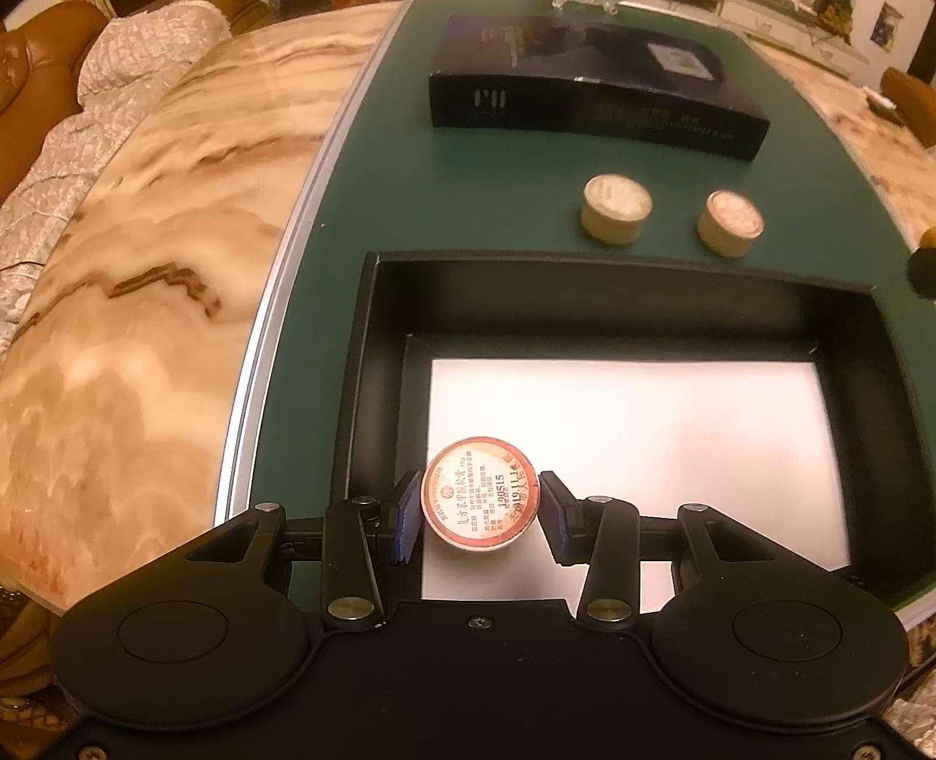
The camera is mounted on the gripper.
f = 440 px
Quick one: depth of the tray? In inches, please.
Around 6.8 inches.

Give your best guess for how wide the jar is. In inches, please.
Around 1.5 inches.

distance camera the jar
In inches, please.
Around 5.4 inches.

